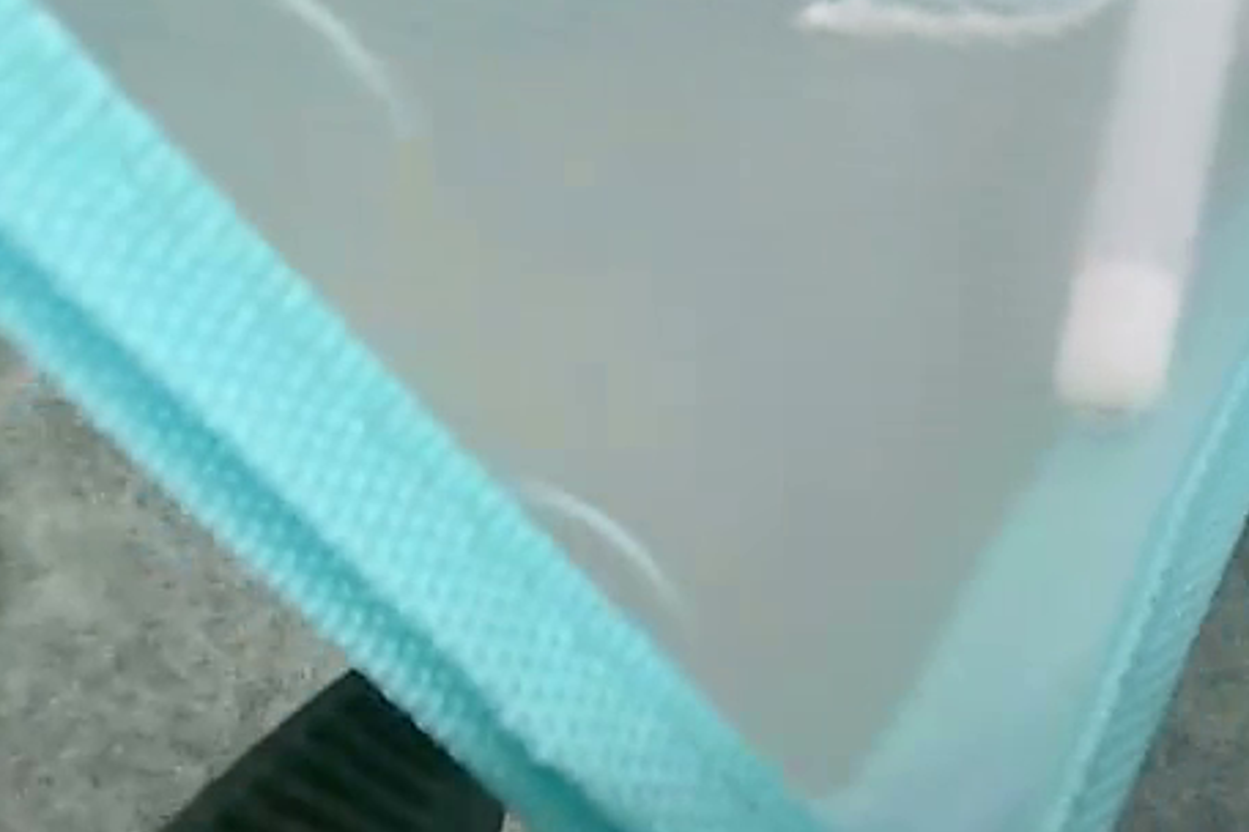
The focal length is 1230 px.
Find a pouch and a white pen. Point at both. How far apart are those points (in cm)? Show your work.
Pouch: at (677, 381), depth ≈ 16.1 cm
White pen: at (1157, 108), depth ≈ 16.7 cm
Offset in the image plane ≈ 7.4 cm
Depth offset = 16.7 − 16.1 = 0.6 cm
Total distance = √(offset in the image plane² + depth offset²) = √(7.4² + 0.6²) = 7.4 cm
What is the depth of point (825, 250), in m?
0.166
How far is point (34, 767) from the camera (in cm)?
16.8
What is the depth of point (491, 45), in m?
0.154
